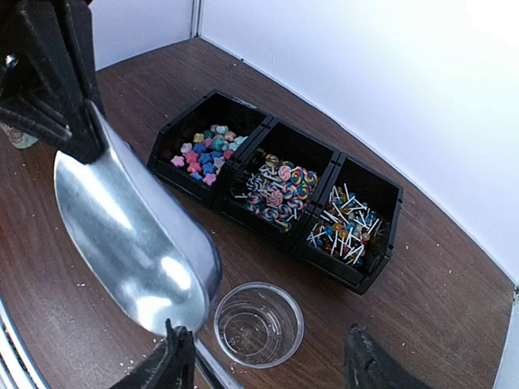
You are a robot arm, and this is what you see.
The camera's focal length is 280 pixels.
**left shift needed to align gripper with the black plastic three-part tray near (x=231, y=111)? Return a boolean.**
True

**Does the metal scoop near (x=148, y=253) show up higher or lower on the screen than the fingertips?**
Higher

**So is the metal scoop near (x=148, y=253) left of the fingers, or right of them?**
Left

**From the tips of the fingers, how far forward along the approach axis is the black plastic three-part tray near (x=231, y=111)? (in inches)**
16.4 in

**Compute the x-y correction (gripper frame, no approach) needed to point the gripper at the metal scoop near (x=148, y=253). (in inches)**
1.9 in to the left and 0.9 in up

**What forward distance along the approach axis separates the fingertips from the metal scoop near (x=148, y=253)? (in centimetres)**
2.3 cm

